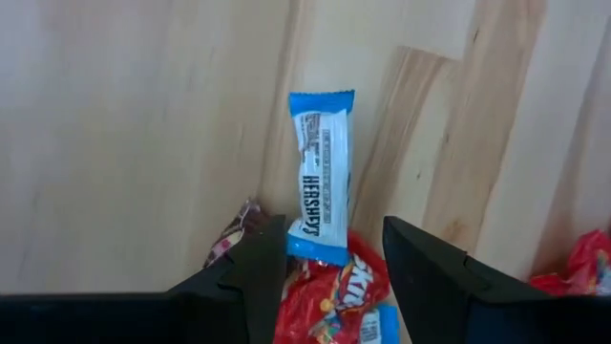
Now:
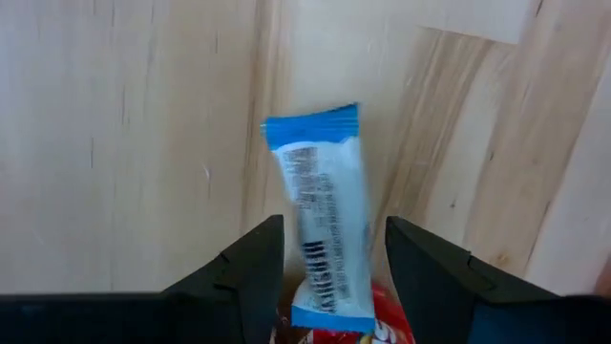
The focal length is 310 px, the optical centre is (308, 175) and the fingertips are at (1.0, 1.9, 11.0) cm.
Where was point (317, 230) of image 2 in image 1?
[315, 167]
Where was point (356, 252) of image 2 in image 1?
[341, 189]
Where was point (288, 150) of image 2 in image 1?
[303, 115]
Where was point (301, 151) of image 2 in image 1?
[311, 115]
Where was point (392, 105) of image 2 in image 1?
[375, 95]
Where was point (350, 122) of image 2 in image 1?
[347, 101]
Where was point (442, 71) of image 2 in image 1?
[409, 74]
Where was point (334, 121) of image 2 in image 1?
[336, 99]
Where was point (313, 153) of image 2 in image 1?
[319, 117]
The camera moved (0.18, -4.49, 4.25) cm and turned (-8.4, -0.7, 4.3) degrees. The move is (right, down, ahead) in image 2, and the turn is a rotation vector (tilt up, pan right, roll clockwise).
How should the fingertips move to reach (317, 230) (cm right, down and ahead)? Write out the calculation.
Match in image 1: (315, 167)
Lens distortion: small
Corrected for the turn = (315, 167) rotated by (8.4, 0.7, -4.3) degrees = (317, 120)
Parallax in y = 120 - 230 = -110 px
Pixels from centre = 120 - 175 = -55 px
Depth = (focal length * move down - pixels from centre * move ahead) / parallax = (310 * (-4.49) - (-55) * 4.25) / (-110) = (-1391.9 - (-233.75)) / (-110) = -1158.15 / (-110) = 10.5 cm
Right of the camera = (x - centre x) * depth / focal length = (317 - 308) * 10.5 / 310 = 0.3 cm
Down from the camera = (y - centre y) * depth / focal length = (230 - 175) * 10.5 / 310 = 1.9 cm
Offset = (right, down, depth) - fingertips = (0.3, 1.9, 10.5) - (1.0, 1.9, 11.0) = (-0.7, 0.0, -0.5) cm
Is that point where the fingertips would close? yes
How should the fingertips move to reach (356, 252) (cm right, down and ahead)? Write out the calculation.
Match in image 1: (341, 189)
Lens distortion: small
Corrected for the turn = (341, 189) rotated by (8.4, 0.7, -4.3) degrees = (344, 141)
Parallax in y = 141 - 252 = -111 px
Pixels from centre = 141 - 175 = -34 px
Depth = (focal length * move down - pixels from centre * move ahead) / parallax = (310 * (-4.49) - (-34) * 4.25) / (-111) = (-1391.9 - (-144.5)) / (-111) = -1247.4 / (-111) = 11.2 cm
Right of the camera = (x - centre x) * depth / focal length = (356 - 308) * 11.2 / 310 = 1.7 cm
Down from the camera = (y - centre y) * depth / focal length = (252 - 175) * 11.2 / 310 = 2.8 cm
Offset = (right, down, depth) - fingertips = (1.7, 2.8, 11.2) - (1.0, 1.9, 11.0) = (0.7, 0.9, 0.2) cm
Is that point where the fingertips would close? yes
